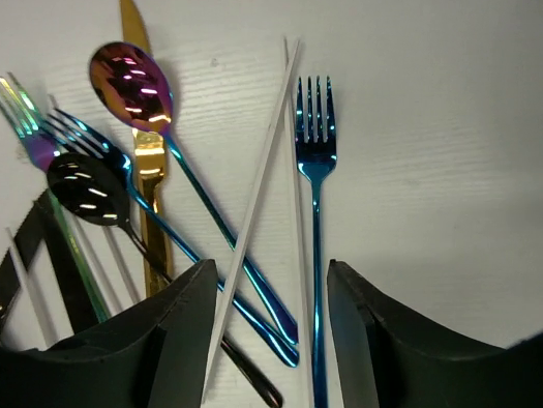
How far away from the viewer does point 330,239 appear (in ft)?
0.812

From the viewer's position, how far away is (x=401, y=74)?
232 mm

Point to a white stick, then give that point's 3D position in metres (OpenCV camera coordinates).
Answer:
[266, 152], at (-0.003, -0.031, 0.246)

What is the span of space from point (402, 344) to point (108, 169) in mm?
220

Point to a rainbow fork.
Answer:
[19,106]

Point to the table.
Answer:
[460,173]

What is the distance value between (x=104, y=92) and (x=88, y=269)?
0.117m

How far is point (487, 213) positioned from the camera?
0.234 meters

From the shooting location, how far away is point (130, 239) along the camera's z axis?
10.14 inches

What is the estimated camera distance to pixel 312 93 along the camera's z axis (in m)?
0.240

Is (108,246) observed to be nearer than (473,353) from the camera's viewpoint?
No

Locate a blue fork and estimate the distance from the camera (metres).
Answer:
[314,226], 0.246 metres

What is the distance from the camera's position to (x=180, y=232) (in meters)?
0.259

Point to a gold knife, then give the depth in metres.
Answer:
(151,183), 0.255 metres

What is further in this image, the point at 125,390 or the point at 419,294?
the point at 419,294

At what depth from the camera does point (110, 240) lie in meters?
0.264

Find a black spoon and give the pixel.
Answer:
(89, 187)

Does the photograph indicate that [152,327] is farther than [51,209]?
No

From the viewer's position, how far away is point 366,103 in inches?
9.31

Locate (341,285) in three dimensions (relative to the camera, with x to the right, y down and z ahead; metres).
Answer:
(0.020, 0.023, 0.115)

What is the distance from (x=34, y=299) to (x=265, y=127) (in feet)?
0.647

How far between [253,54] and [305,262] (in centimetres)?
12.9

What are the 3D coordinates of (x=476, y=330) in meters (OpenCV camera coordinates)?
(0.123, 0.076, 0.242)
